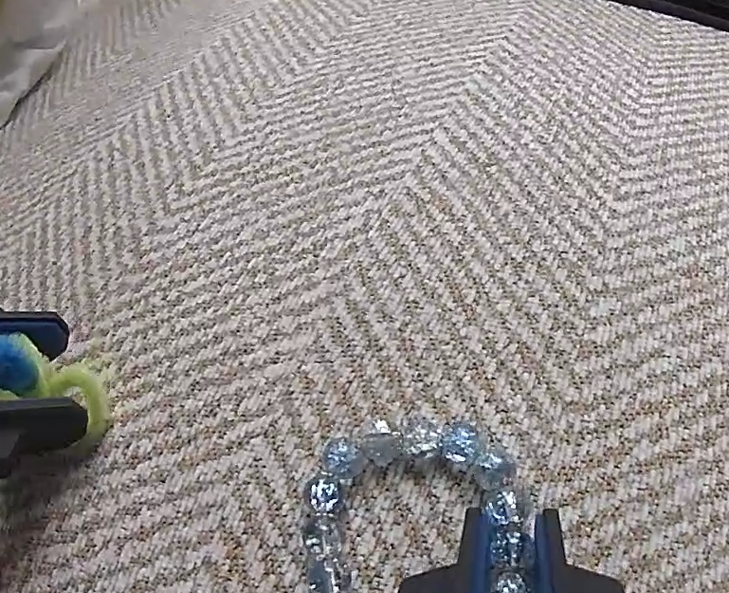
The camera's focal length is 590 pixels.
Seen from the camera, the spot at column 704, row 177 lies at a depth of 7.4 inches.
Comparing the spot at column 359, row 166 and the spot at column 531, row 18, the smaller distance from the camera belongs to the spot at column 359, row 166.
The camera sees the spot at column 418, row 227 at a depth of 7.3 inches.
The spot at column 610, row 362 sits 5.7 inches from the camera.
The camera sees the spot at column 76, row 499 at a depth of 5.7 inches.
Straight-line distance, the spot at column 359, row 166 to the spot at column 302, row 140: 1.2 inches.
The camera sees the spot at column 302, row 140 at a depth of 8.8 inches.
